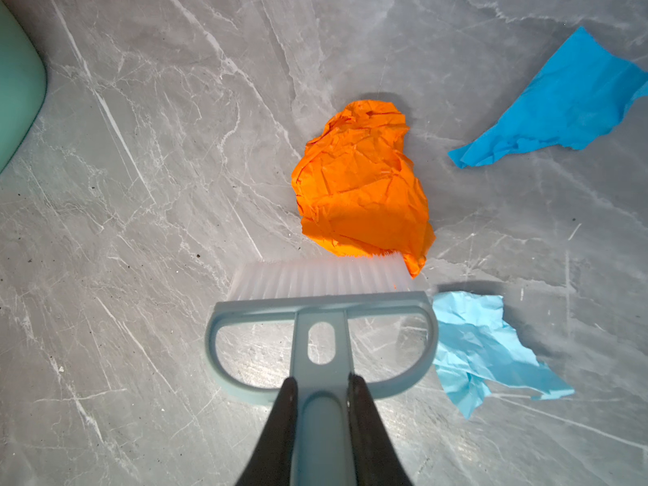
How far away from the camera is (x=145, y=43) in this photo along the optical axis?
0.256 metres

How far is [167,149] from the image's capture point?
0.821ft

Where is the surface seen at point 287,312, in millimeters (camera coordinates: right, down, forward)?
(-15, 28, 117)

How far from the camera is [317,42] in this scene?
0.211m

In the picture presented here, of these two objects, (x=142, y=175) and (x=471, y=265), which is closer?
(x=471, y=265)

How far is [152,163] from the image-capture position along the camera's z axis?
0.838ft

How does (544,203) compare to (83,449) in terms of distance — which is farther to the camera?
(83,449)

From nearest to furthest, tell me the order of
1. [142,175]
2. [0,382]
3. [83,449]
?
[142,175], [83,449], [0,382]

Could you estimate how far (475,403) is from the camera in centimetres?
16.4

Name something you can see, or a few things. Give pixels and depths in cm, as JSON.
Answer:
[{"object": "bright blue scrap", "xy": [566, 100], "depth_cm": 16.2}, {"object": "small brush", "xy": [323, 302], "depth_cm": 11.7}, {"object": "light blue scrap", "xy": [479, 345], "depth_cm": 17.2}, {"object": "crumpled orange scrap", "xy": [359, 185], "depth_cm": 18.0}]

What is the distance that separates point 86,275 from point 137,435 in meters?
0.157

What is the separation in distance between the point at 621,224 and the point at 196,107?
0.320m

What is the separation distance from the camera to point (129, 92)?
26.1 cm

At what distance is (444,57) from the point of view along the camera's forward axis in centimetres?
18.7

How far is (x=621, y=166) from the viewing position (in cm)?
16.2

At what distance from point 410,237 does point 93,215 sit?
30.9 cm

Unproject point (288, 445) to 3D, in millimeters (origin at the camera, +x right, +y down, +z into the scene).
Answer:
(-8, 43, 64)

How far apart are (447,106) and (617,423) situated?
0.692 feet
